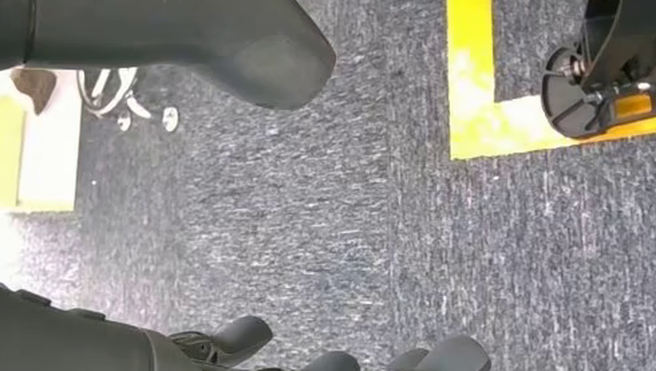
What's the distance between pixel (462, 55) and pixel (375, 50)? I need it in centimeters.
Approximately 14.4 cm.
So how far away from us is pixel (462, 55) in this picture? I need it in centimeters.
Depth: 76.6 cm.
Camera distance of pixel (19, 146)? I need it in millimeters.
About 1499 mm from the camera.
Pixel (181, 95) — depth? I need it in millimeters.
I'd estimate 1168 mm.
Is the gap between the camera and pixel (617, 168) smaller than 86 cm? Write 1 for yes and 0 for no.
1
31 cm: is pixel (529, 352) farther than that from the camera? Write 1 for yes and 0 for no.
1
